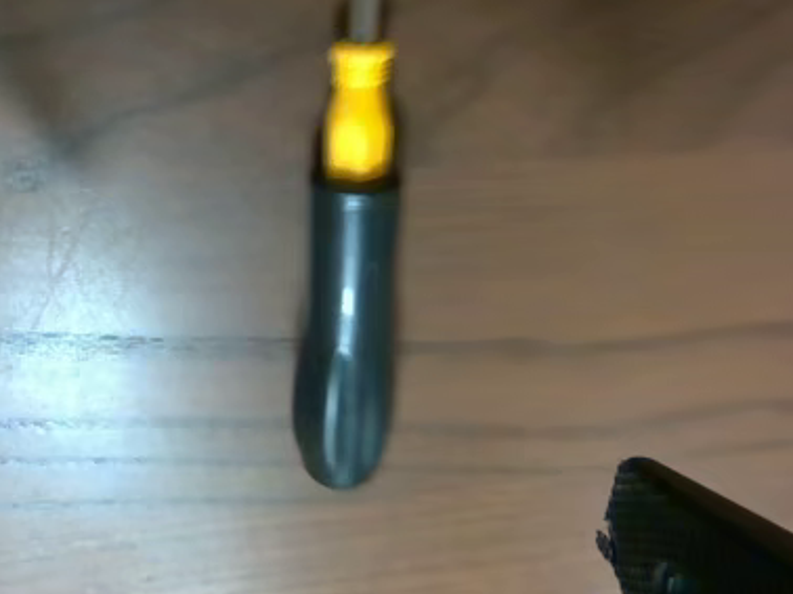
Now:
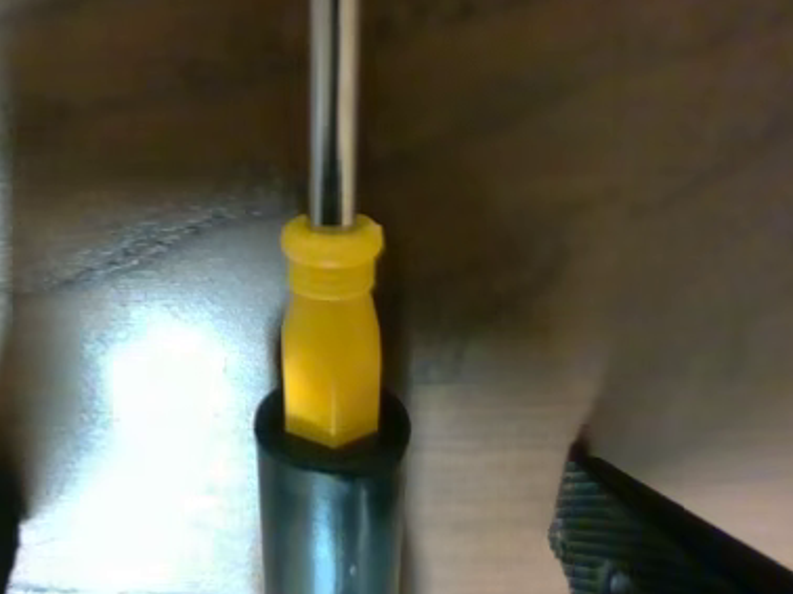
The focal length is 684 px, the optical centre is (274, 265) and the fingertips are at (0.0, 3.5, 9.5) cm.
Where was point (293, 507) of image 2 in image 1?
[331, 220]
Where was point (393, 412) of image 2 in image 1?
[392, 166]
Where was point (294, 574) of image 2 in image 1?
[329, 265]
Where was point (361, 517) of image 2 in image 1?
[379, 224]
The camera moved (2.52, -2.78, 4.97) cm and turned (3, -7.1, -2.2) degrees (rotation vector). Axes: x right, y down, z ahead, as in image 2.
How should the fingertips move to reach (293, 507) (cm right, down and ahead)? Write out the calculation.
Match in image 1: (331, 220)
Lens distortion: small
Corrected for the turn = (331, 220) rotated by (-3, 7.1, 2.2) degrees = (419, 259)
Disparity in y = 259 − 507 = -248 px
Pixels from centre = 259 − 265 = -6 px
Depth = (focal length × move down − pixels from centre × move ahead) / disparity = (684 × (-2.78) − (-6) × 4.97) / (-248) = (-1901.52 − (-29.82)) / (-248) = -1871.7 / (-248) = 7.5 cm
Right of the camera = (x − centre x) × depth / focal length = (293 − 274) × 7.5 / 684 = 0.2 cm
Down from the camera = (y − centre y) × depth / focal length = (507 − 265) × 7.5 / 684 = 2.7 cm
From the fingertips = (right, down, depth) − fingertips = (0.2, 2.7, 7.5) − (0.0, 3.5, 9.5) = (0.2, -0.8, -2.0) cm
If I closed now, would that point be between the fingertips? maybe
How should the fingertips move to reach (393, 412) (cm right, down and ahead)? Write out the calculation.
Match in image 1: (392, 166)
Lens distortion: small
Corrected for the turn = (392, 166) rotated by (-3, 7.1, 2.2) degrees = (484, 206)
Disparity in y = 206 − 412 = -206 px
Pixels from centre = 206 − 265 = -59 px
Depth = (focal length × move down − pixels from centre × move ahead) / disparity = (684 × (-2.78) − (-59) × 4.97) / (-206) = (-1901.52 − (-293.23)) / (-206) = -1608.29 / (-206) = 7.8 cm
Right of the camera = (x − centre x) × depth / focal length = (393 − 274) × 7.8 / 684 = 1.4 cm
Down from the camera = (y − centre y) × depth / focal length = (412 − 265) × 7.8 / 684 = 1.7 cm
From the fingertips = (right, down, depth) − fingertips = (1.4, 1.7, 7.8) − (0.0, 3.5, 9.5) = (1.4, -1.8, -1.7) cm
If I closed now, would that point be between the fingertips? no
